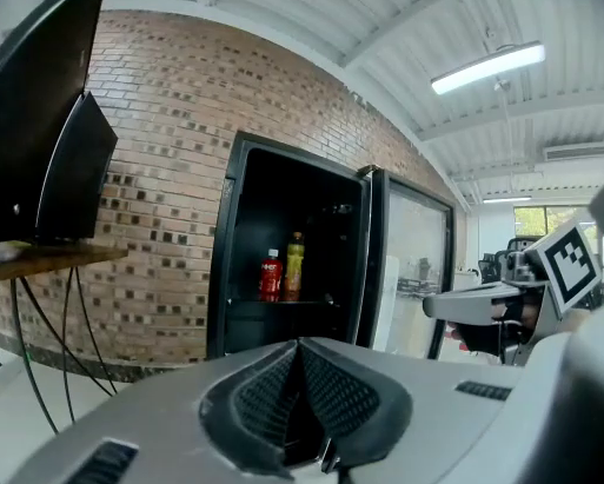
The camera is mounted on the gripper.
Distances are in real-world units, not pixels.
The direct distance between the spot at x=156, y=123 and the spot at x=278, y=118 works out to 72.9 centimeters.
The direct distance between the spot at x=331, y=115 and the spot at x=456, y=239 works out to 129.0 centimeters.
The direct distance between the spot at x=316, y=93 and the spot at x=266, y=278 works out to 147.0 centimeters.
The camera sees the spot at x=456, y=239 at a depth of 52.3 centimeters.
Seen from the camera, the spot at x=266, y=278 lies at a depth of 53.8 centimeters.
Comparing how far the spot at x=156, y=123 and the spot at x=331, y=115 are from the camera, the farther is the spot at x=331, y=115.
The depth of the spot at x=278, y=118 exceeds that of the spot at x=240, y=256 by 40.2 centimeters.
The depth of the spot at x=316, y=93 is 118.6 centimeters.
